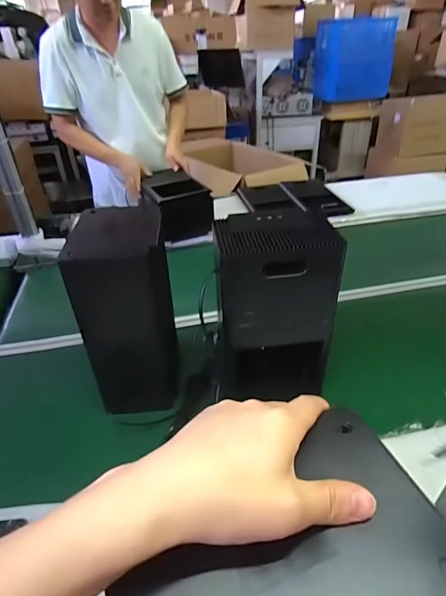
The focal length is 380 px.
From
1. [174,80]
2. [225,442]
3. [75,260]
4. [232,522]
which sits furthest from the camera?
[174,80]

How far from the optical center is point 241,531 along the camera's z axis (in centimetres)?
18.8

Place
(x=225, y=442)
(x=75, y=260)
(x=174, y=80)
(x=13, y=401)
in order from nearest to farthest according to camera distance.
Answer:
(x=225, y=442) < (x=75, y=260) < (x=13, y=401) < (x=174, y=80)

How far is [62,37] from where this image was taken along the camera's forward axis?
1250 millimetres

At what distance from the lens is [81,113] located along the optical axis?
1.38 m

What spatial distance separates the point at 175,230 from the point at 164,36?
30.38 inches

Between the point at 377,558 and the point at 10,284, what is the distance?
1227 mm

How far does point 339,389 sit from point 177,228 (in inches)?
30.52

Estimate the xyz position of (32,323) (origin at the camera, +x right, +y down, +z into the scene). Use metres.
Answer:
(-0.567, 0.076, 1.118)

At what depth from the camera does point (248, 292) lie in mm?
587

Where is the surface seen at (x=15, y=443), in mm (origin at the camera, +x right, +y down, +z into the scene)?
(-440, 308, 799)

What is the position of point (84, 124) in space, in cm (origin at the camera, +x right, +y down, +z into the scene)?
(-51.5, -64.6, 140.5)

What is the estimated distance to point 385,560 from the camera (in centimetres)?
20.5

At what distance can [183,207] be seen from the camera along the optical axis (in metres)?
1.26

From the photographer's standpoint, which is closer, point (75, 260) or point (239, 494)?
point (239, 494)

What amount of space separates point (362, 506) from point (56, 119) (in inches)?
61.59

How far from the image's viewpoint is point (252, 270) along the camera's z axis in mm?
569

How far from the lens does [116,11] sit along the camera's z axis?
4.006 feet

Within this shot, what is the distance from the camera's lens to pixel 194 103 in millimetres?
2548

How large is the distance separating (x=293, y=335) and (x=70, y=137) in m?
1.16

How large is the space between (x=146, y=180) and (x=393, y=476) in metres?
1.35

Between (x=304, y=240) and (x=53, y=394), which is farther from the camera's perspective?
(x=53, y=394)

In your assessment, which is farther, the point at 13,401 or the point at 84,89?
the point at 84,89
